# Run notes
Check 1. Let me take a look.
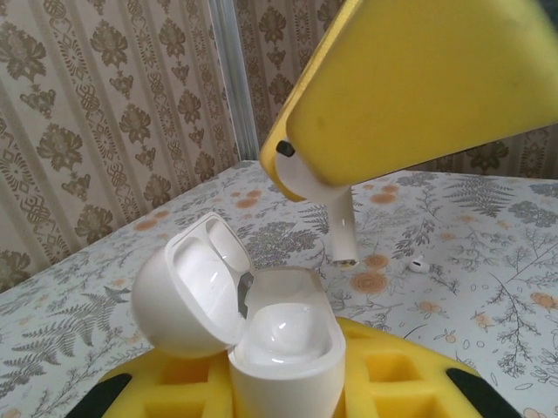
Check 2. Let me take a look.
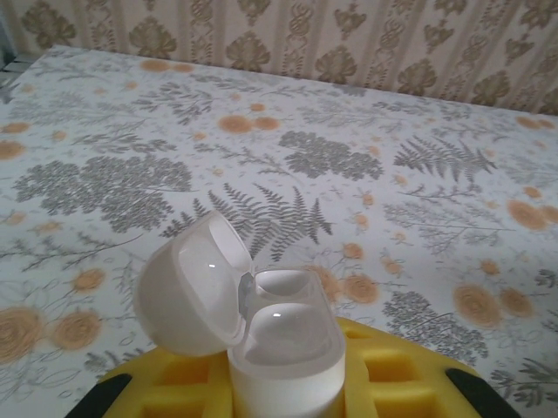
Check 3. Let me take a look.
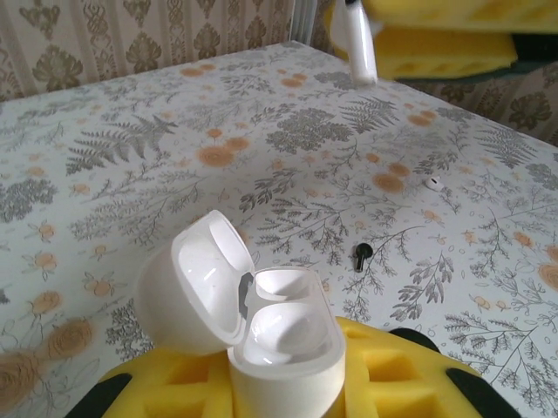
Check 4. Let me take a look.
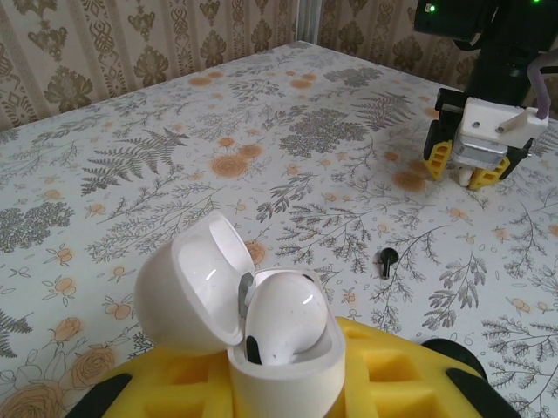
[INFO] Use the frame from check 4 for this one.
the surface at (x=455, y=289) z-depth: 297 millimeters
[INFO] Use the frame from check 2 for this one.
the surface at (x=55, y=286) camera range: 249 millimeters
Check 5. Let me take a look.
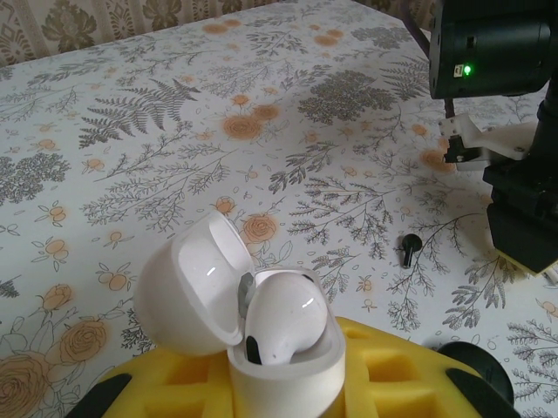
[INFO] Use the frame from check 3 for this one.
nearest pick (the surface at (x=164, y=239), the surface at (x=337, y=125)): The surface at (x=164, y=239)
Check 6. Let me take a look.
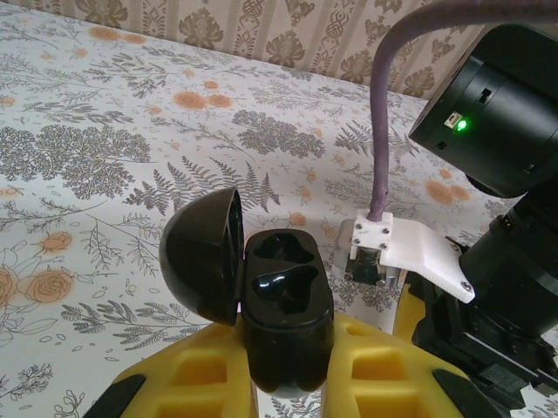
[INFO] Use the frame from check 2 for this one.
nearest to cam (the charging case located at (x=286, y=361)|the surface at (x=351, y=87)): The charging case located at (x=286, y=361)
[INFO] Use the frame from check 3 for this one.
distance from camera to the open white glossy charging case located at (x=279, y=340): 64 millimeters
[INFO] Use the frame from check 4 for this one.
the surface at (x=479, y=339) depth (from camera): 264 millimeters
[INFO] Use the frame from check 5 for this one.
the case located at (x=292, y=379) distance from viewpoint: 51 millimeters
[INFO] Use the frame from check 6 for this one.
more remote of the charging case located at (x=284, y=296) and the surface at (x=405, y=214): The surface at (x=405, y=214)
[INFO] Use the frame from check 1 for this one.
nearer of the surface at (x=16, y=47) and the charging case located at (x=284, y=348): The charging case located at (x=284, y=348)
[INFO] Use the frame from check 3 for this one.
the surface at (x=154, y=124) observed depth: 462 millimeters
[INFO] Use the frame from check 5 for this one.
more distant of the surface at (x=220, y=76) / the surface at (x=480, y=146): The surface at (x=220, y=76)
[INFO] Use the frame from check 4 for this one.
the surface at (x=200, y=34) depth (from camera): 628 millimeters
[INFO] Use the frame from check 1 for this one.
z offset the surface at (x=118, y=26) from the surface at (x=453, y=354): 295 millimeters
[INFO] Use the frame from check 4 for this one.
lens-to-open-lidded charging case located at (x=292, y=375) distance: 52 millimeters
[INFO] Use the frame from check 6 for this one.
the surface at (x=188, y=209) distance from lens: 79 millimeters
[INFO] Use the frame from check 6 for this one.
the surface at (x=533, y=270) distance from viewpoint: 166 millimeters
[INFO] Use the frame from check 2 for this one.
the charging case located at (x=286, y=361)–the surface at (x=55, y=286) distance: 256 millimeters
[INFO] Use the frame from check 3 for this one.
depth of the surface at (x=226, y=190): 380 millimeters
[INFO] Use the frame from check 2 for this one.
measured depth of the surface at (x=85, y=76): 452 millimeters
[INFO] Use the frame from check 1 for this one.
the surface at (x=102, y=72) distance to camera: 561 millimeters
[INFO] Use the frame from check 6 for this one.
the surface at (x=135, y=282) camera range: 272 millimeters
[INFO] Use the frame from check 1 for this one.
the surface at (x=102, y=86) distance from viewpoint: 564 millimeters
